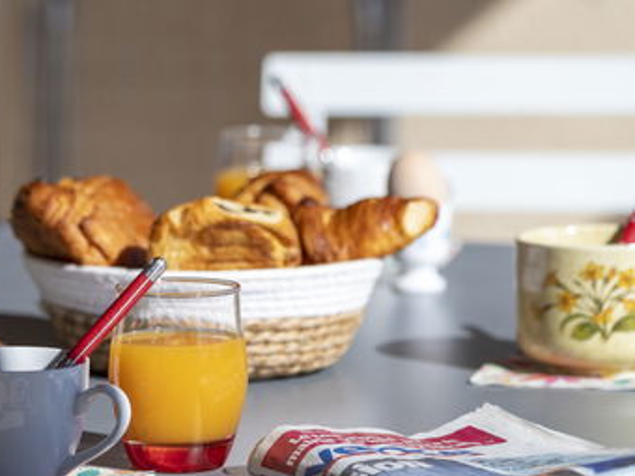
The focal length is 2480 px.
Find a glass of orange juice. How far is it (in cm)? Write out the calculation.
Position in the image: (182, 374)
Endpoints: (176, 471), (187, 279)
Size in the image = sqrt((187 - 176)^2 + (471 - 279)^2) = 192 px
Real size ≈ 10.3 cm
Depth = focal length * real size / size in the image = 2480 * 10.3 / 192 = 133.0 cm
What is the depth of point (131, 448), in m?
1.33
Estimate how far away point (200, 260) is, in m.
1.54
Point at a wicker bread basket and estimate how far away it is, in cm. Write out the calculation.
Position in the image: (268, 308)
Endpoints: (40, 294), (361, 316)
Size in the image = sqrt((361 - 40)^2 + (316 - 294)^2) = 322 px
Real size ≈ 19.9 cm
Depth = focal length * real size / size in the image = 2480 * 19.9 / 322 = 153.3 cm
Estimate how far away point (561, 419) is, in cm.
143.0
